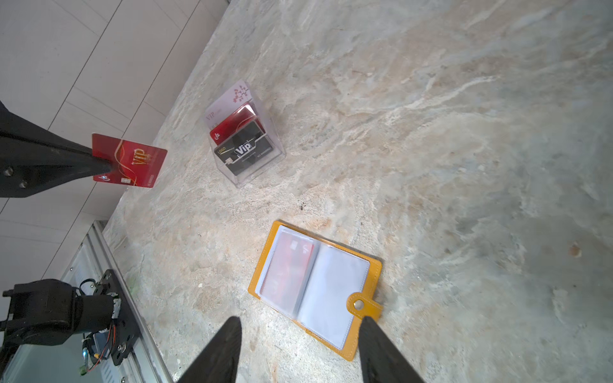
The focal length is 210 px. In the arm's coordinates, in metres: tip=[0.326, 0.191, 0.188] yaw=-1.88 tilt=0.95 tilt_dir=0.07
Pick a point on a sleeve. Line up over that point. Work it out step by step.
Sleeve: pixel (278, 291)
Where the gripper would land: (366, 311)
Offset right in the picture ≈ -0.106 m
Offset up in the picture ≈ 0.022 m
Picture right, in the arm's axes = (cos(yaw), sin(yaw)) = (cos(-1.88), sin(-1.88)) = (-0.304, -0.953)
Picture up, in the arm's axes = (-sin(yaw), cos(yaw)) = (0.953, -0.304)
Move = offset right × picture right + offset up × picture up = -0.106 × (-0.304, -0.953) + 0.022 × (0.953, -0.304) = (0.053, 0.094) m
Target = tip + move = (0.326, 0.191) + (0.053, 0.094) = (0.379, 0.285) m
Distance to move = √(0.053² + 0.094²) = 0.108 m
Lined up to begin with (within 0.02 m)? 0.108 ≥ 0.02, so no
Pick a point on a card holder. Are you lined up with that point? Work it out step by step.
Card holder: pixel (371, 265)
Where the gripper would land: (366, 311)
Offset right in the picture ≈ 0.013 m
Offset up in the picture ≈ 0.045 m
Picture right, in the arm's axes = (cos(yaw), sin(yaw)) = (cos(-1.88), sin(-1.88)) = (-0.304, -0.953)
Picture up, in the arm's axes = (-sin(yaw), cos(yaw)) = (0.953, -0.304)
Move = offset right × picture right + offset up × picture up = 0.013 × (-0.304, -0.953) + 0.045 × (0.953, -0.304) = (0.039, -0.026) m
Target = tip + move = (0.326, 0.191) + (0.039, -0.026) = (0.365, 0.165) m
Distance to move = √(0.039² + (-0.026)²) = 0.047 m
Lined up (within 0.02 m)? 0.047 ≥ 0.02, so no
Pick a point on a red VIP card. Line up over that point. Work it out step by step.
Red VIP card: pixel (132, 162)
Where the gripper would land: (366, 311)
Offset right in the picture ≈ -0.178 m
Offset up in the picture ≈ 0.133 m
Picture right, in the arm's axes = (cos(yaw), sin(yaw)) = (cos(-1.88), sin(-1.88)) = (-0.304, -0.953)
Picture up, in the arm's axes = (-sin(yaw), cos(yaw)) = (0.953, -0.304)
Move = offset right × picture right + offset up × picture up = -0.178 × (-0.304, -0.953) + 0.133 × (0.953, -0.304) = (0.181, 0.129) m
Target = tip + move = (0.326, 0.191) + (0.181, 0.129) = (0.507, 0.320) m
Distance to move = √(0.181² + 0.129²) = 0.222 m
Lined up to begin with (within 0.02 m)? 0.222 ≥ 0.02, so no
